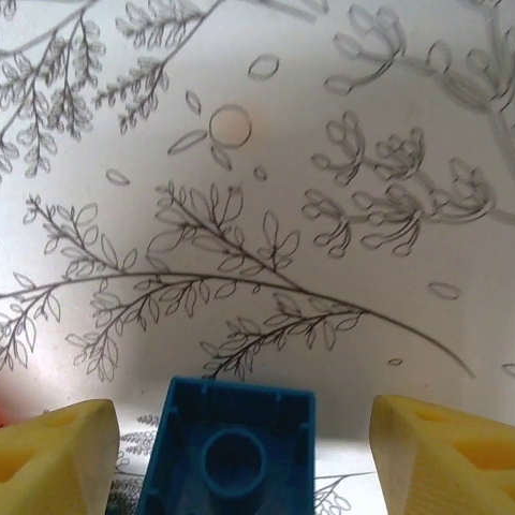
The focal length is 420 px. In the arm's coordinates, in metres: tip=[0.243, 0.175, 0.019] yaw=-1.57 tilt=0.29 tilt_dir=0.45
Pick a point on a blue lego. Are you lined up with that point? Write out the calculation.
Blue lego: at (234, 444)
Where the gripper would land: (244, 416)
Error right in the image: about -0.001 m
Error up in the image: about -0.003 m
Image right, in the arm's axes = (cos(yaw), sin(yaw)) = (cos(-1.57), sin(-1.57)) = (0.001, -1.000)
Image up, in the arm's axes = (-sin(yaw), cos(yaw)) = (1.000, 0.001)
Move = error right * image right + error up * image up = -0.001 * (0.001, -1.000) + (-0.003) * (1.000, 0.001) = (-0.003, 0.001) m
Target = tip + move = (0.243, 0.175) + (-0.003, 0.001) = (0.240, 0.176) m
Length of the move = sqrt((-0.003)^2 + 0.001^2) = 0.003 m
Lined up (within 0.02 m)? 0.003 < 0.02, so yes
